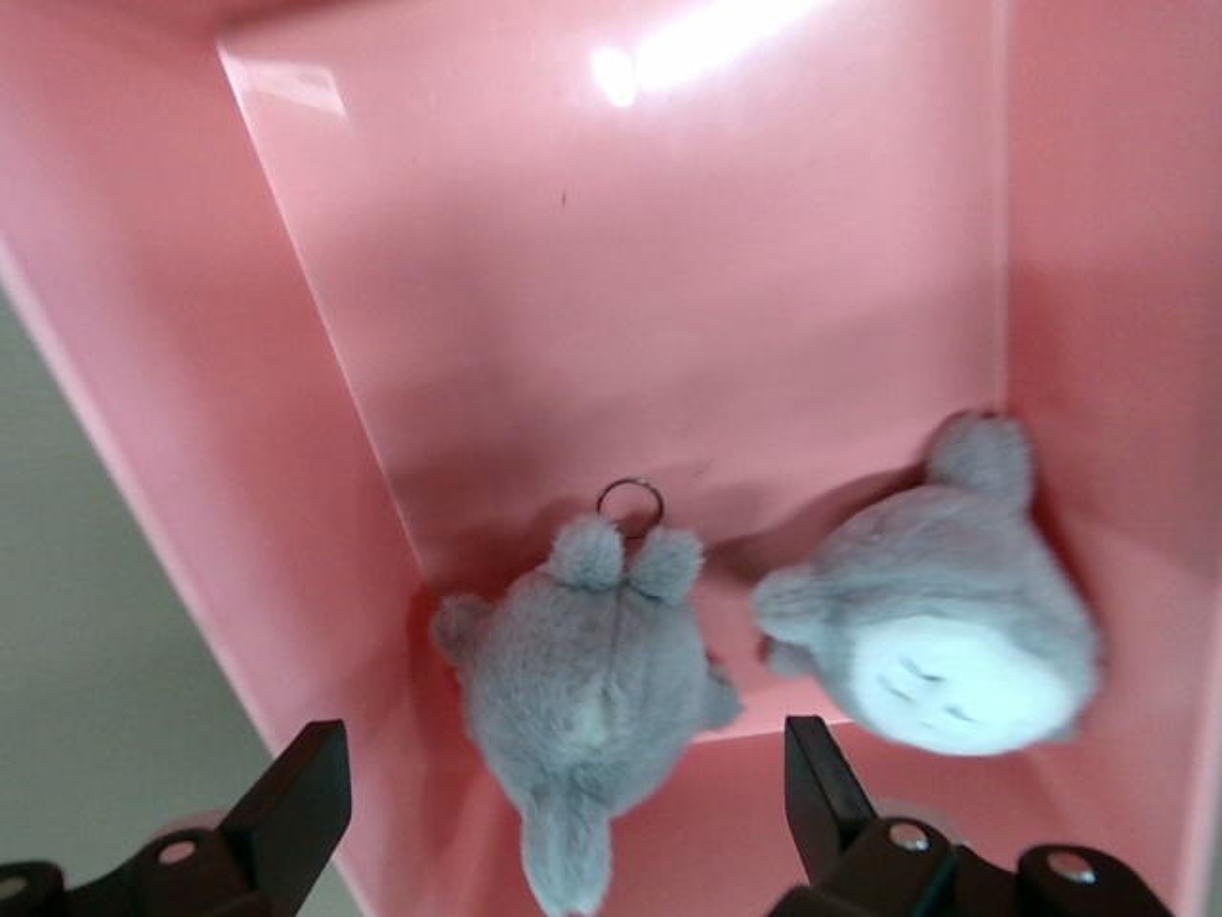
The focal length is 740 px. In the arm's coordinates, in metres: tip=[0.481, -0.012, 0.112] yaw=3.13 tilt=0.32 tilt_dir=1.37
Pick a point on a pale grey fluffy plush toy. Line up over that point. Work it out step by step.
Pale grey fluffy plush toy: at (592, 686)
Spot straight below the gripper: (594, 544)
Error right in the picture ≈ 0.000 m
Error up in the picture ≈ -0.036 m
Picture right, in the arm's axes = (cos(yaw), sin(yaw)) = (cos(3.13), sin(3.13)) = (-1.000, 0.012)
Picture up, in the arm's axes = (-sin(yaw), cos(yaw)) = (-0.012, -1.000)
Move = error right · picture right + error up · picture up = 0.000 · (-1.000, 0.012) + (-0.036) · (-0.012, -1.000) = (0.000, 0.036) m
New position = tip + move = (0.481, -0.012) + (0.000, 0.036) = (0.481, 0.024) m
Length of the move = √(0.000² + 0.036²) = 0.036 m
Lined up before the move (within 0.02 m)? 0.036 ≥ 0.02, so no
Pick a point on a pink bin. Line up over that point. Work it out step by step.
Pink bin: at (375, 277)
Spot straight below the gripper: (594, 544)
Error right in the picture ≈ -0.072 m
Error up in the picture ≈ 0.078 m
Picture right, in the arm's axes = (cos(yaw), sin(yaw)) = (cos(3.13), sin(3.13)) = (-1.000, 0.012)
Picture up, in the arm's axes = (-sin(yaw), cos(yaw)) = (-0.012, -1.000)
Move = error right · picture right + error up · picture up = -0.072 · (-1.000, 0.012) + 0.078 · (-0.012, -1.000) = (0.071, -0.079) m
New position = tip + move = (0.481, -0.012) + (0.071, -0.079) = (0.552, -0.091) m
Length of the move = √(0.071² + (-0.079)²) = 0.106 m
Lined up before the move (within 0.02 m)? 0.106 ≥ 0.02, so no
